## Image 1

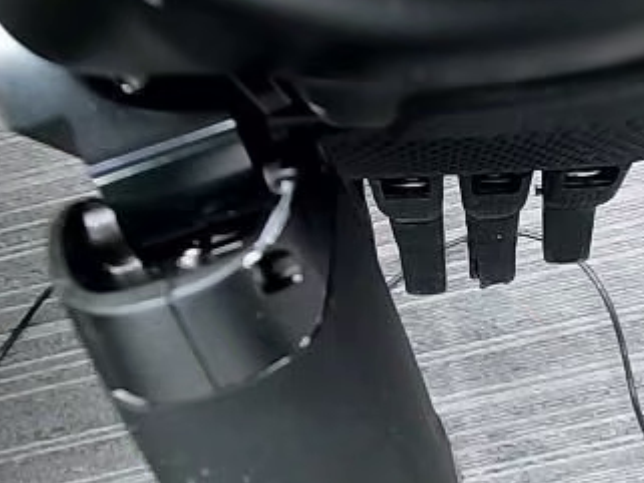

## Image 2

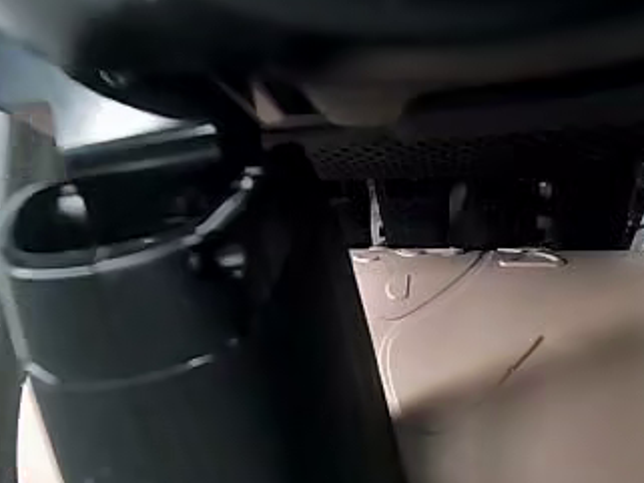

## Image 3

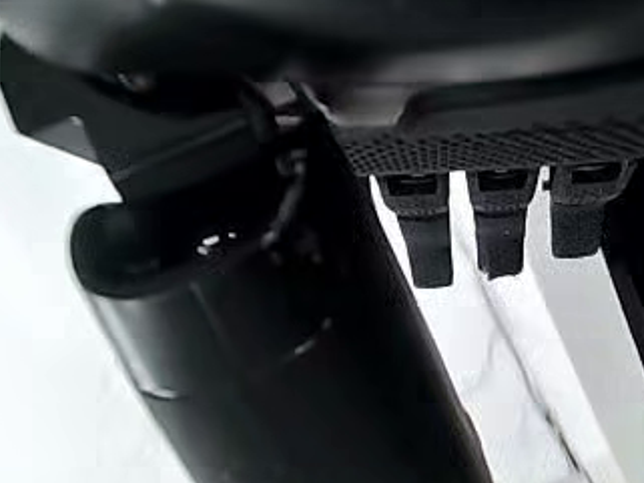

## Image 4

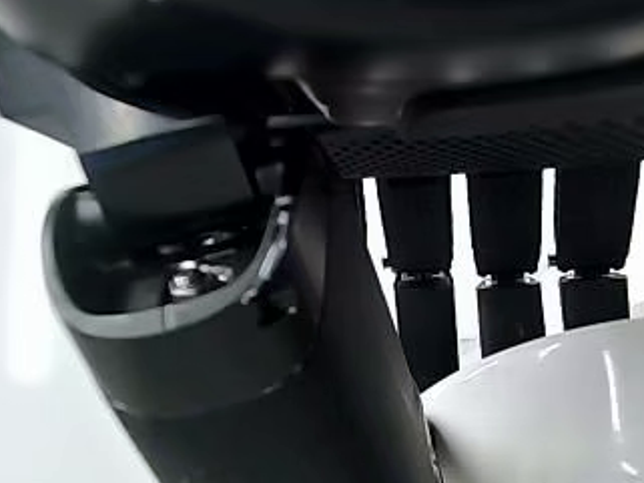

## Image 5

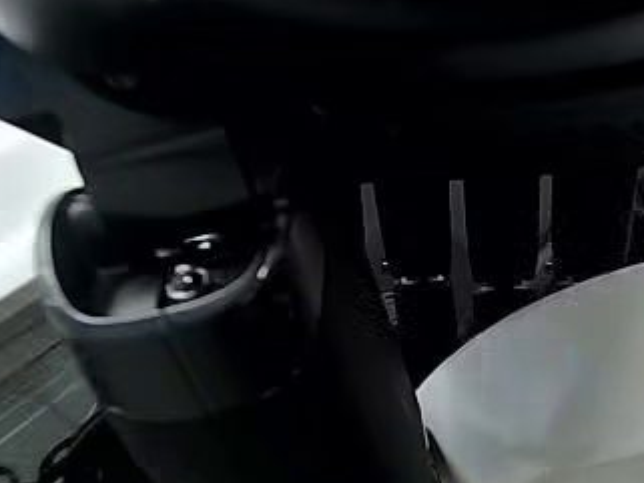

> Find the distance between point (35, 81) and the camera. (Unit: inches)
2.7 inches
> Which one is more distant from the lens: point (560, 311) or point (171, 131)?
point (560, 311)
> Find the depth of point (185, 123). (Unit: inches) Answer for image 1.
3.0 inches
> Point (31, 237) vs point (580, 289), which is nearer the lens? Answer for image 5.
point (580, 289)
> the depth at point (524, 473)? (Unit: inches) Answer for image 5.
3.4 inches
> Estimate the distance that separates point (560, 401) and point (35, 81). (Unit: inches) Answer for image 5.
3.1 inches
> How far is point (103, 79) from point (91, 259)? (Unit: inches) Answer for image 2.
0.7 inches
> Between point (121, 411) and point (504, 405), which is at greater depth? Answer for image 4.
point (504, 405)
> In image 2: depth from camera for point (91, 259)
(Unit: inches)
2.3 inches
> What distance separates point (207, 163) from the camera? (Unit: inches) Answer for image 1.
3.0 inches
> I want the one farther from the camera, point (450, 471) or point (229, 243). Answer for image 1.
point (450, 471)
